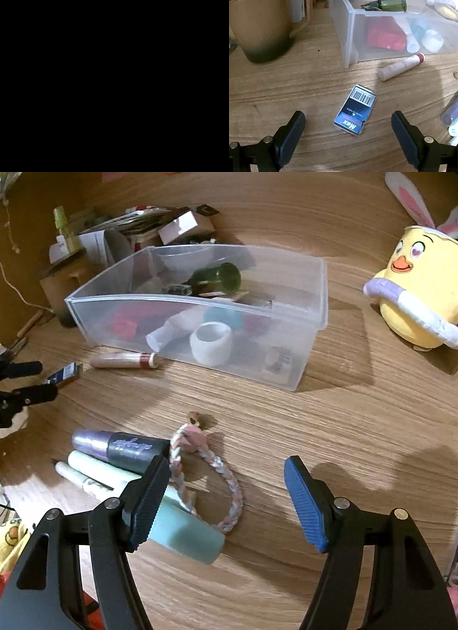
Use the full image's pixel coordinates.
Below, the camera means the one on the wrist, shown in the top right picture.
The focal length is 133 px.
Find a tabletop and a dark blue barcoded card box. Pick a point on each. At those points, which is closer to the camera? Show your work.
Tabletop: at (310, 80), depth ≈ 15.2 cm
Dark blue barcoded card box: at (354, 109), depth ≈ 12.7 cm
Compare the depths: 12.7 < 15.2
Closer: dark blue barcoded card box
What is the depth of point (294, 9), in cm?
19.4
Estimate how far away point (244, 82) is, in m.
0.142
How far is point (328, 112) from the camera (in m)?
0.132
